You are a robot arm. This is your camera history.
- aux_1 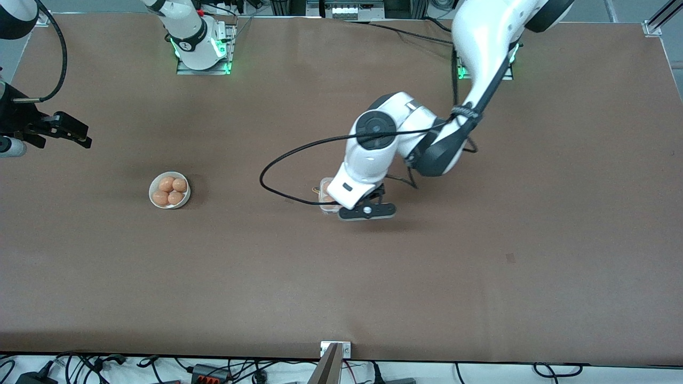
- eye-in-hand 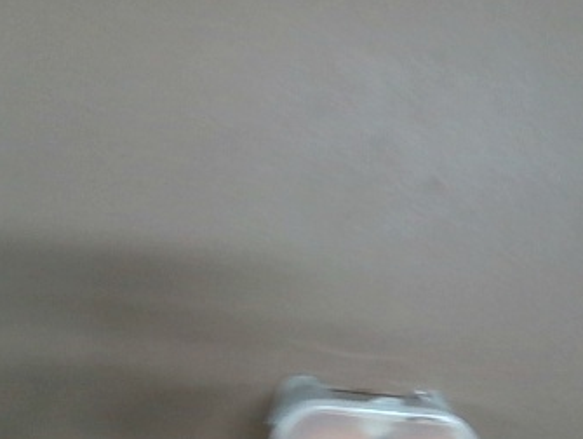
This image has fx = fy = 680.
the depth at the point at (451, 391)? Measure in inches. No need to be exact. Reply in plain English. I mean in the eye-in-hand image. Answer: The camera is 14 inches from the point at (451, 391).
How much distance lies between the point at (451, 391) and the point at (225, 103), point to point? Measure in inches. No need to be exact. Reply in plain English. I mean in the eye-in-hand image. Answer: Close to 8 inches.
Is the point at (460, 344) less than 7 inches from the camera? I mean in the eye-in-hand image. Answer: No.
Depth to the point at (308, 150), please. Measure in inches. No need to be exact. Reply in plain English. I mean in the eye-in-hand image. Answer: Estimated at 14 inches.
